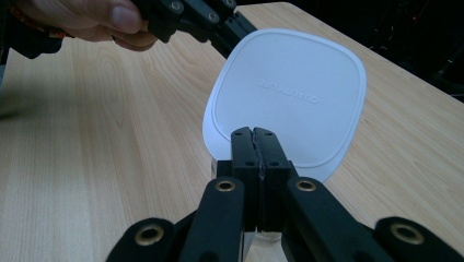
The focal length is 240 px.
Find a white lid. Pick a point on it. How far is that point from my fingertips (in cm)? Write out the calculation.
Where the fingertips would meet: pixel (250, 144), depth ≈ 11.2 cm
White lid: pixel (289, 90), depth ≈ 12.4 cm
Forward = object depth - fingertip depth = 12.4 - 11.2 = 1.2 cm
Right of the fingertips ≈ 2.1 cm
Down from the fingertips ≈ -2.8 cm
Distance = √(forward² + right² + down²) = √(1.2² + 2.1² + (-2.8)²) = 3.7 cm
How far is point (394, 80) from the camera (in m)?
0.401
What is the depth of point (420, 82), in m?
0.402
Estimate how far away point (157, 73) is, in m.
0.355
